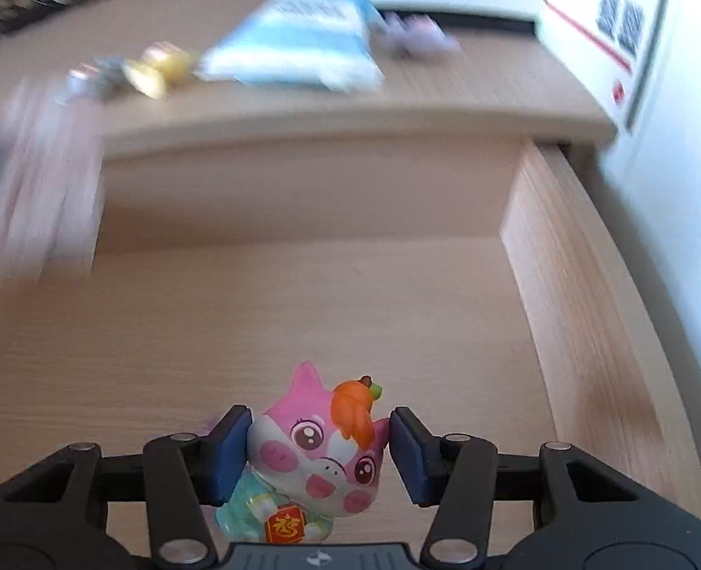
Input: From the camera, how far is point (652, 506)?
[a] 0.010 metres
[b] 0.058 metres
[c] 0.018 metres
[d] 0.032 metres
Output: [b] 0.058 metres
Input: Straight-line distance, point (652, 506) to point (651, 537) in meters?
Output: 0.009 metres
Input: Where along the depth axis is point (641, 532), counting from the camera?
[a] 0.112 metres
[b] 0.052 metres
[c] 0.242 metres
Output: [b] 0.052 metres
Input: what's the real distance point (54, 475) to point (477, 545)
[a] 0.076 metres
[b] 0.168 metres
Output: [a] 0.076 metres
